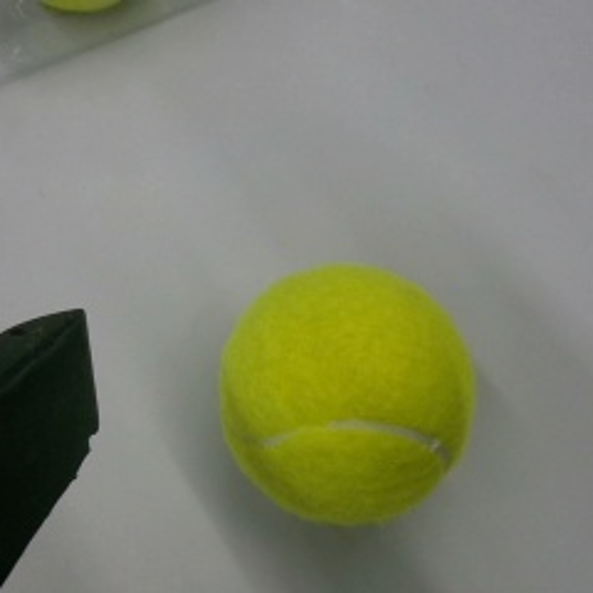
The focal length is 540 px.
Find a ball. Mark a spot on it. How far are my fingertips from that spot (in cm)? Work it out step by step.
Where the fingertips would meet: pixel (350, 327), depth ≈ 11.2 cm
Ball: pixel (347, 394), depth ≈ 11.5 cm
Ahead = object depth - fingertip depth = 11.5 - 11.2 = 0.3 cm
Right of the fingertips ≈ 0.0 cm
Down from the fingertips ≈ 1.4 cm
Straight-line distance = √(ahead² + right² + down²) = √(0.3² + 0.0² + 1.4²) = 1.4 cm
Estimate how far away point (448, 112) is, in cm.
22.3
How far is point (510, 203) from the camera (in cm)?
20.9
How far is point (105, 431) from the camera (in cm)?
17.1
